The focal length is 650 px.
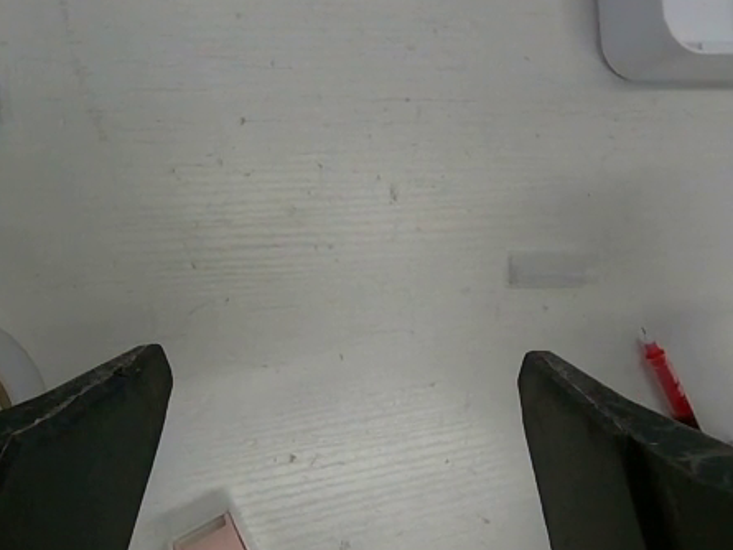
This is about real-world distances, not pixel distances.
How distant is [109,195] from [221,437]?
0.103 m

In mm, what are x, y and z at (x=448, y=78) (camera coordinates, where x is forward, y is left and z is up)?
(287, -36, 87)

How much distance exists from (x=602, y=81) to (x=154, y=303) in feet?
0.752

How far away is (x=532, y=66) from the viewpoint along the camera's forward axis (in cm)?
30.0

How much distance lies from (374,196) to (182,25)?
0.334 feet

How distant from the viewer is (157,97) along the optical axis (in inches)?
9.88

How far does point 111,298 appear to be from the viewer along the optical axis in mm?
244

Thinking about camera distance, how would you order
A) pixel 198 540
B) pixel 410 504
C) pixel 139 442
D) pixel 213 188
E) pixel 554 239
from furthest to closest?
pixel 554 239 > pixel 410 504 > pixel 213 188 > pixel 198 540 > pixel 139 442

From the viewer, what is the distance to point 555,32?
0.998 ft

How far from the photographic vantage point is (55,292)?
0.782 feet

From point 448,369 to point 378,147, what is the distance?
0.331ft

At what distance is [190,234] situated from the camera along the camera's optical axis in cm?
25.3

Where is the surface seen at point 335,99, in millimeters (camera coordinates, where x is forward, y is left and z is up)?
(272, 13, 73)

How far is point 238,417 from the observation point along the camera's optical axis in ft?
0.841

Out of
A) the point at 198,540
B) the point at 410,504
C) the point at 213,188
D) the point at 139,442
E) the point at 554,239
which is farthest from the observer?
the point at 554,239

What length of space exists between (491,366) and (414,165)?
96 millimetres

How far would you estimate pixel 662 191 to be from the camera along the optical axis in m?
0.320

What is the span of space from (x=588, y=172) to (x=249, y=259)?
6.50 inches

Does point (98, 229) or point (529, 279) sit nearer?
point (98, 229)

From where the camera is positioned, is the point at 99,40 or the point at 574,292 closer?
the point at 99,40

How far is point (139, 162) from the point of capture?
248 mm

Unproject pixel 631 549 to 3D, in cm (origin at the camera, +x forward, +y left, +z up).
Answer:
(8.7, -3.6, -3.7)

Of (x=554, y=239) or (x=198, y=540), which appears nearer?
(x=198, y=540)
